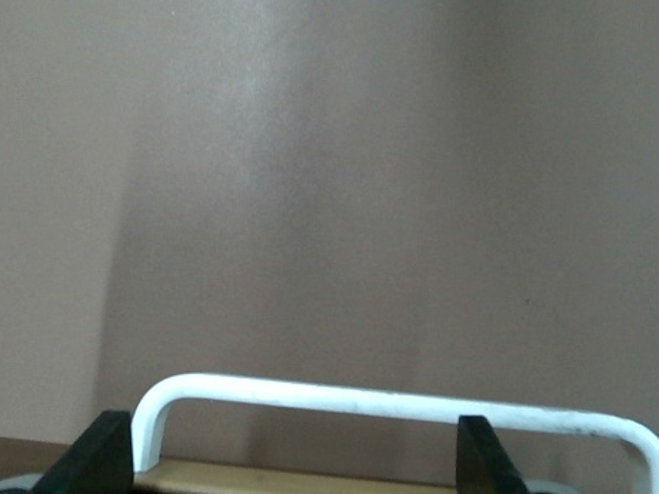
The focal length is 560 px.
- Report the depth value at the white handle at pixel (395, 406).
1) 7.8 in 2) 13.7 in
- 1)
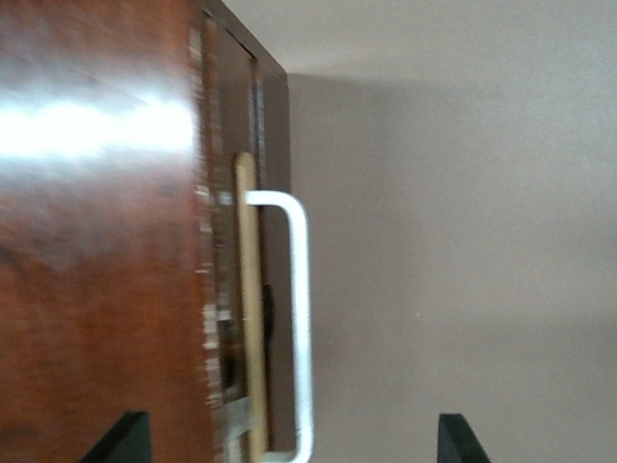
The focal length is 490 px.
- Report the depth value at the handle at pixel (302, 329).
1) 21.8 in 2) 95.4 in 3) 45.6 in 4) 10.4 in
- 4)
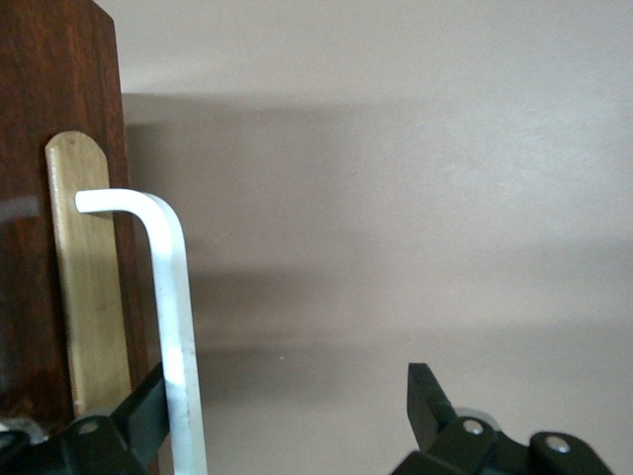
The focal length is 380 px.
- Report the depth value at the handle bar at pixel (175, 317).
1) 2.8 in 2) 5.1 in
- 2)
